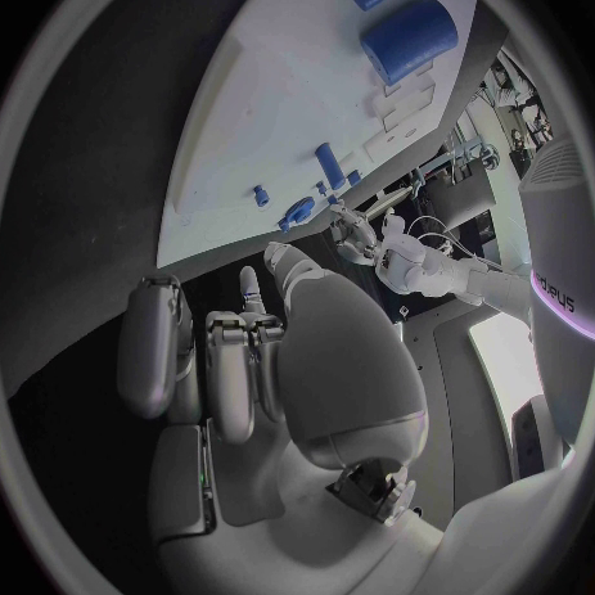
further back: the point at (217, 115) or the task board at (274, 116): task board at (274, 116)
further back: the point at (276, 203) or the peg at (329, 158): point at (276, 203)
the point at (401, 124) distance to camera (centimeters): 16.1
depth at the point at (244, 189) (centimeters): 13.9
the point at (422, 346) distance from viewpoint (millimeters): 2760
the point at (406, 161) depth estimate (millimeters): 391
